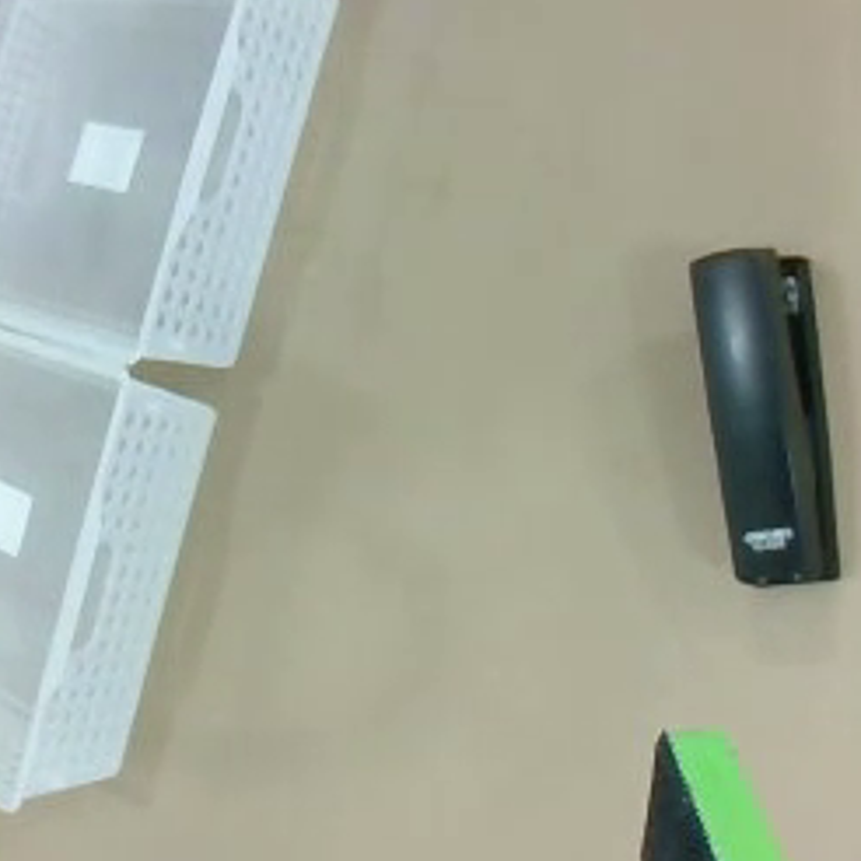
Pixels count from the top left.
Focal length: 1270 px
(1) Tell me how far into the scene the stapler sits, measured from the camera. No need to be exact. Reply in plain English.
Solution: Relative to the camera, the stapler sits at a depth of 0.41 m.
